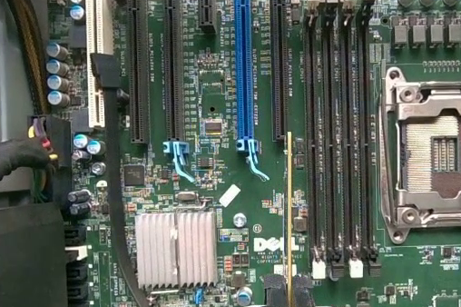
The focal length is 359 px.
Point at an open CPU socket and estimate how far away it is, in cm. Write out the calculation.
Location: (444, 156)
Edges: (441, 81), (447, 226)
Apparent span = √((447 − 441)² + (226 − 81)²) = 145 px
Real span ≈ 8.4 cm
Distance = focal length × real span ÷ apparent span = 359 × 8.4 ÷ 145 = 20.8 cm
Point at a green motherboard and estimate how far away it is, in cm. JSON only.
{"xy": [209, 93], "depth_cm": 21.2}
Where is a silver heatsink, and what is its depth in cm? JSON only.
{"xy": [176, 248], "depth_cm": 20.7}
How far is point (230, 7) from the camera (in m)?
0.21
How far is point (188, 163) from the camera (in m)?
0.21
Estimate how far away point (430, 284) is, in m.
0.21
